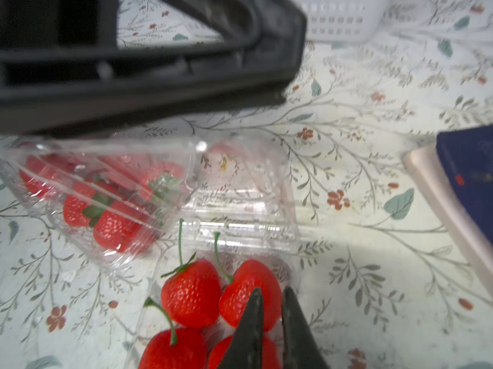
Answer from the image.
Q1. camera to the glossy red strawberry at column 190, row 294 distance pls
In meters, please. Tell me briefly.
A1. Roughly 0.14 m from the viewpoint.

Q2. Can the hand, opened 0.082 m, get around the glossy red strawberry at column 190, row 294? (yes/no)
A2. Yes.

